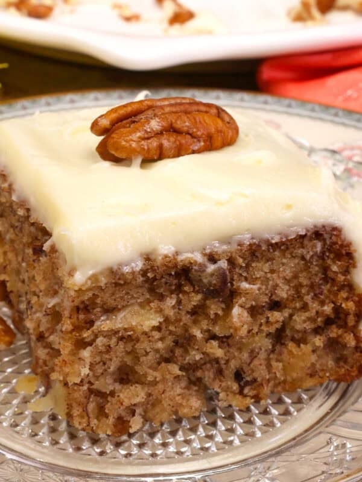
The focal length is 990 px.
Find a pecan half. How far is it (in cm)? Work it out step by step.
Location: (163, 129)
Edges: (93, 133), (236, 123)
Span in the image = sqrt((236 - 93)**2 + (133 - 123)**2) = 143 px
Real span ~ 2.9 cm
Depth = focal length * real span / span in the image = 990 * 2.9 / 143 = 20.1 cm
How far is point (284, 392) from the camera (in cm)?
20.3
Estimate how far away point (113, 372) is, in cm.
18.9
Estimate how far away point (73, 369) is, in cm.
18.4
